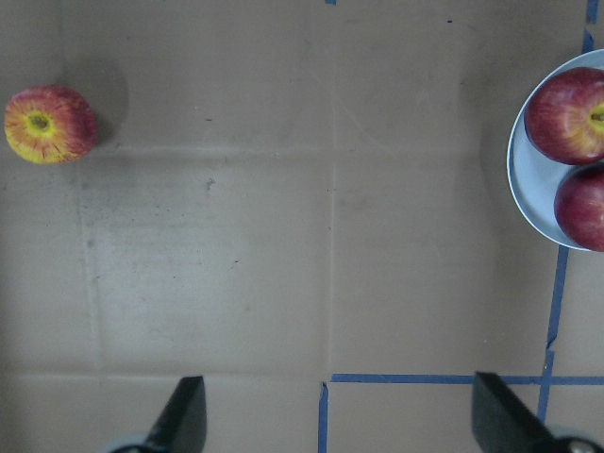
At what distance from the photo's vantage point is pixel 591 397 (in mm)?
468

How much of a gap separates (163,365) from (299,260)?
0.187 meters

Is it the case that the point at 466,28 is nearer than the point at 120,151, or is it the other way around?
the point at 466,28

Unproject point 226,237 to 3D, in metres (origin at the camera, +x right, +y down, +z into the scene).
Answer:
(-0.082, 0.014, 0.438)

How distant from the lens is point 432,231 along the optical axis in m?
0.433

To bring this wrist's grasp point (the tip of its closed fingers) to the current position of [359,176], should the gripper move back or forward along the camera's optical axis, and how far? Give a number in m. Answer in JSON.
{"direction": "forward", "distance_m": 0.264}

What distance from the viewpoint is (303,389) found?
1.543ft

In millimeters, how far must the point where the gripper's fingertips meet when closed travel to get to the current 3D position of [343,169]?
287

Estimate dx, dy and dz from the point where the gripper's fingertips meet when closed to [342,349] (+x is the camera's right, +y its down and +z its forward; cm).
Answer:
(2.5, 7.3, 30.0)

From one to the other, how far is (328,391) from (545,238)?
273 millimetres

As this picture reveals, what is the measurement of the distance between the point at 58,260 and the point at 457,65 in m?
0.435

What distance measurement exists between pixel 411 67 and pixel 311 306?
0.827ft

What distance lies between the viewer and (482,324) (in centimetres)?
45.2

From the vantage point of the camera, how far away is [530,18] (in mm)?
392

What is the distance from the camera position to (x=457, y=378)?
465 millimetres

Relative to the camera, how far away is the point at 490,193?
1.393 feet

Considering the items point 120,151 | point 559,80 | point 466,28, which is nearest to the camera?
point 559,80

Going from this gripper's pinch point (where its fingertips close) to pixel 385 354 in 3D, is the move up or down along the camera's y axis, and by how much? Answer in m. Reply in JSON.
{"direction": "down", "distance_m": 0.078}

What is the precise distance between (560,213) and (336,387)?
11.06 inches

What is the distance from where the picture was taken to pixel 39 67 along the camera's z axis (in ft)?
1.337

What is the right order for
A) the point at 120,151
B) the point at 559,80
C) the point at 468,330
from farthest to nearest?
1. the point at 468,330
2. the point at 120,151
3. the point at 559,80

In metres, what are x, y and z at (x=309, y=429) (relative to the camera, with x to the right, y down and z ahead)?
(0.001, 0.227, 0.480)

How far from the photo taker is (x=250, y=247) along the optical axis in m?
0.439

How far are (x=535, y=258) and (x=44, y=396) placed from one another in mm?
542

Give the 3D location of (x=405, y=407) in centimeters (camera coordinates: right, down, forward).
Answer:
(10.6, 19.9, 47.3)

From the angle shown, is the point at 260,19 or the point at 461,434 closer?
the point at 260,19
